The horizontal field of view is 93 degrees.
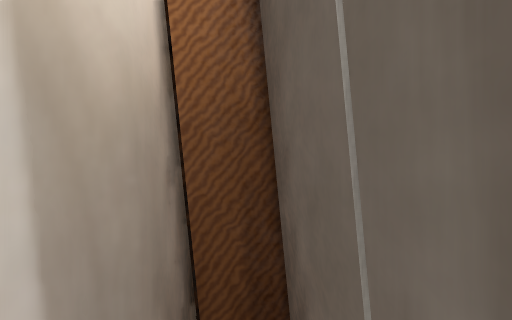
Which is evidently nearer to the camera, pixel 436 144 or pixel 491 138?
pixel 491 138

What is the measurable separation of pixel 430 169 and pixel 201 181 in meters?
0.811

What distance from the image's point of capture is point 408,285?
270 millimetres

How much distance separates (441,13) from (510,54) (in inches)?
2.72

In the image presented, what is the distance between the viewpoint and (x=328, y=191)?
0.466 meters

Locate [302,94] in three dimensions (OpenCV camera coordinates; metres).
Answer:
(0.106, -0.150, 0.561)

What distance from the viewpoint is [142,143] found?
61.6 cm

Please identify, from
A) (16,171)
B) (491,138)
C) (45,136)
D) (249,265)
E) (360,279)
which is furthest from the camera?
(249,265)

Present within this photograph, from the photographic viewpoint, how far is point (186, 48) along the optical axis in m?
0.934

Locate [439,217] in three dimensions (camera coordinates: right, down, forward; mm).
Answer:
(165, 52, 220)

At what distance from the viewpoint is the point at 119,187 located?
465 mm

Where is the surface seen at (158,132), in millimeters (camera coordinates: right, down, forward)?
(-307, -87, 772)

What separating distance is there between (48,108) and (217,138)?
2.166ft

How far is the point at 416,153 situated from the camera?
23.9cm

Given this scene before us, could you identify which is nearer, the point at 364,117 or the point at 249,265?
the point at 364,117

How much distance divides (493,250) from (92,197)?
18.21 inches

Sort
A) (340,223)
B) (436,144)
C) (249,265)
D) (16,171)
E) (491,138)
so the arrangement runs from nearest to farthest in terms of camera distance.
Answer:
(491,138), (436,144), (16,171), (340,223), (249,265)

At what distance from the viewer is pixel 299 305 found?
800mm

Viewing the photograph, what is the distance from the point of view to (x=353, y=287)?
0.402 meters

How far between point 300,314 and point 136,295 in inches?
21.38

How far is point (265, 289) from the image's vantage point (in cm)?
97.4

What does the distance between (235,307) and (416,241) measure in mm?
899
